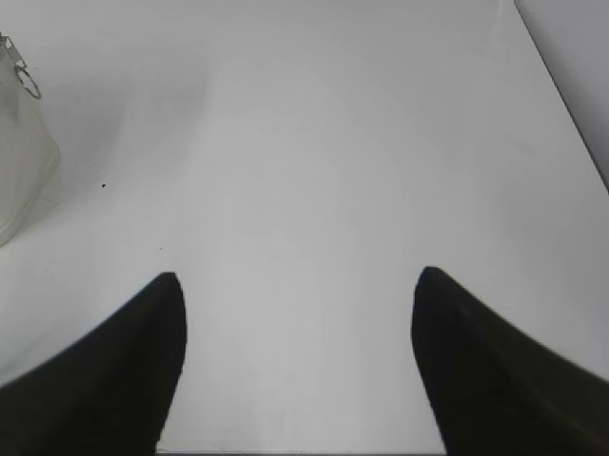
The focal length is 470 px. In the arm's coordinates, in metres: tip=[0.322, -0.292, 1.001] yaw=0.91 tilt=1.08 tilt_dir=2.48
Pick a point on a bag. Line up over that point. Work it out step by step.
Bag: at (21, 153)
Spot straight below the gripper: below the picture
Gap right in the picture ~ -0.208 m
Gap up in the picture ~ 0.206 m
Picture right, in the arm's axes = (cos(yaw), sin(yaw)) = (cos(0.91), sin(0.91)) = (0.614, 0.790)
Picture up, in the arm's axes = (-sin(yaw), cos(yaw)) = (-0.790, 0.614)
Move = gap right * picture right + gap up * picture up = -0.208 * (0.614, 0.790) + 0.206 * (-0.790, 0.614) = (-0.290, -0.038) m
Goal = tip + move = (0.322, -0.292) + (-0.290, -0.038) = (0.032, -0.330) m
Length of the move = sqrt((-0.290)**2 + (-0.038)**2) = 0.292 m
Already lined up (within 0.02 m)? 0.292 >= 0.02, so no
